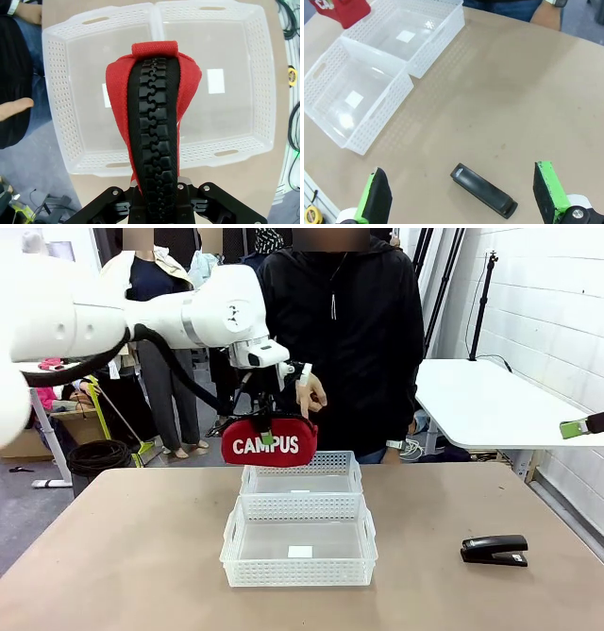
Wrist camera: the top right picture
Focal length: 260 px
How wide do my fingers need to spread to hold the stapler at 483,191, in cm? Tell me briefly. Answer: The stapler at 483,191 is approximately 3.2 centimetres in width.
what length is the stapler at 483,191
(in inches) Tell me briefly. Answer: The object referred to as the stapler at 483,191 is roughly 4.7 inches long.
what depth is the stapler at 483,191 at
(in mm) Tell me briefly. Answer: The distance between the lens and the stapler at 483,191 is 389 millimetres.
